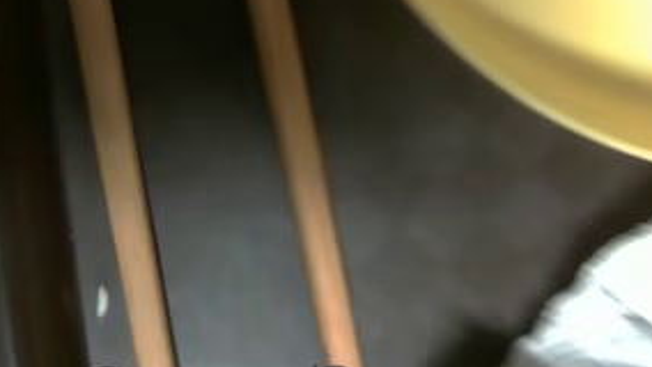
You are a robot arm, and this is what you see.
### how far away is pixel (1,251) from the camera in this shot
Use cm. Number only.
13.8

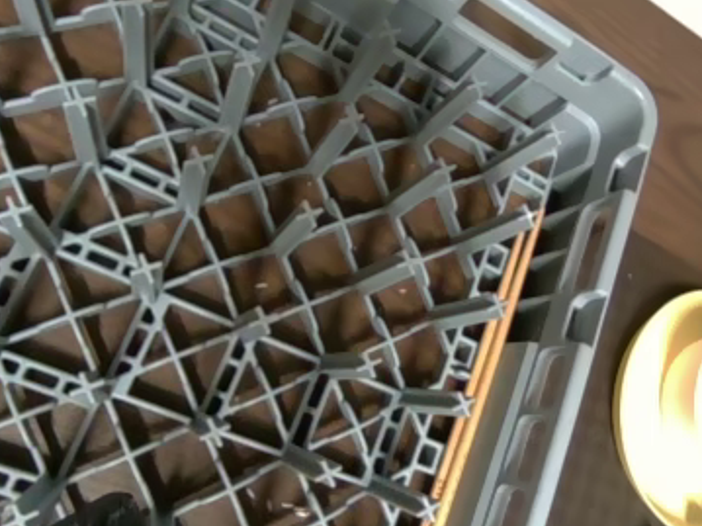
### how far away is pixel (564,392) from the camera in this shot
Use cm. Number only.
31.8

